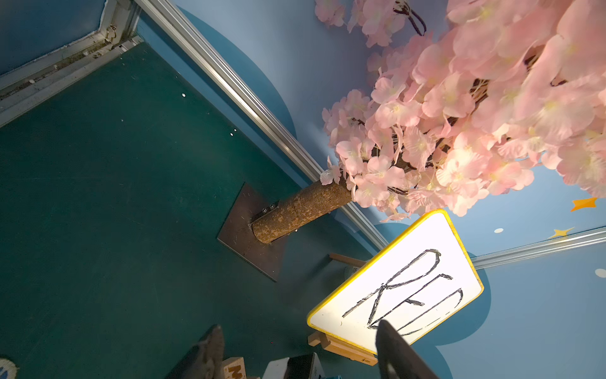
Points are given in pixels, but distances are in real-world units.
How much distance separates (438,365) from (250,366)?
809 millimetres

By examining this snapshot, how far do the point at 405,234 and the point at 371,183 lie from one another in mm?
116

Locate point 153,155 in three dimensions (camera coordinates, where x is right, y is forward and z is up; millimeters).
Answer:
(-215, 314, 70)

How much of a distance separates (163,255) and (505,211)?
0.88m

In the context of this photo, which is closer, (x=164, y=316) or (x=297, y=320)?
(x=164, y=316)

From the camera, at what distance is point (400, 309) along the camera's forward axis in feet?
1.38

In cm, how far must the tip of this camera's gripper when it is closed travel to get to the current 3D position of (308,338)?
37.3

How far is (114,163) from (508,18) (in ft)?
1.31

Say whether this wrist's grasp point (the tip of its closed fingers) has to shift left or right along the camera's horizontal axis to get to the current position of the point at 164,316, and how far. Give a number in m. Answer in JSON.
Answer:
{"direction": "left", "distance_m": 0.162}

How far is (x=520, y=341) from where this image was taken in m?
0.68

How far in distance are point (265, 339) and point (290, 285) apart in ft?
0.35

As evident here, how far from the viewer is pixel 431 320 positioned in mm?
488

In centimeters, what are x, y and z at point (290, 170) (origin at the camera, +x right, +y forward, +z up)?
(-2.3, 56.2, 8.6)

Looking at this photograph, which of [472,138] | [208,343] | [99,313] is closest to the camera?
[208,343]

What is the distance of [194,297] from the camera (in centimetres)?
29.0

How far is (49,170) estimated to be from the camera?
226mm

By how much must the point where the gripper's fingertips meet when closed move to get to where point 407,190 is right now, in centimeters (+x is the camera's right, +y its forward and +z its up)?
(11.9, 13.7, 6.6)

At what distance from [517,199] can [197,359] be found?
84.2 cm

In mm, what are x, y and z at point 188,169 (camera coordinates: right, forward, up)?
(-181, 348, 56)

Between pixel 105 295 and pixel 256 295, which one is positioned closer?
pixel 105 295

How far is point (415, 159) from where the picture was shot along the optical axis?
0.21 metres

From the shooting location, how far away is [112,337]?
0.22 metres

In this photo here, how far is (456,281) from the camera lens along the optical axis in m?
0.42

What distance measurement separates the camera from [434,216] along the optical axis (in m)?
0.30

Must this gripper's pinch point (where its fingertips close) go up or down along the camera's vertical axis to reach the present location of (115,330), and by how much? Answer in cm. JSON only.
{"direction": "down", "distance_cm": 7.0}

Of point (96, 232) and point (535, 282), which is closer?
point (96, 232)

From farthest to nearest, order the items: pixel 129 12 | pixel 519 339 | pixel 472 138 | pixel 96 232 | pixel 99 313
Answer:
pixel 519 339, pixel 129 12, pixel 96 232, pixel 99 313, pixel 472 138
